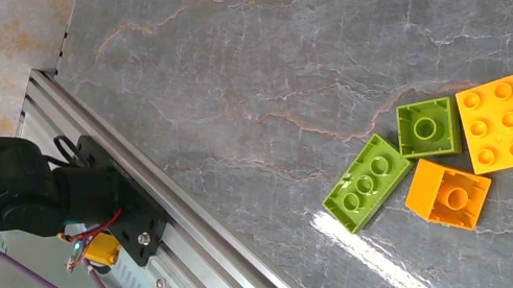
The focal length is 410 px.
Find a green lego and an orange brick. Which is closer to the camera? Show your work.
Green lego: pixel (379, 168), depth ≈ 27.1 cm
Orange brick: pixel (447, 196), depth ≈ 23.1 cm
Depths: 23.1 < 27.1
Closer: orange brick
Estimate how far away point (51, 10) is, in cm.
62.4
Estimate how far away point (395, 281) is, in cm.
27.1
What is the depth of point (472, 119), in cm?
22.5
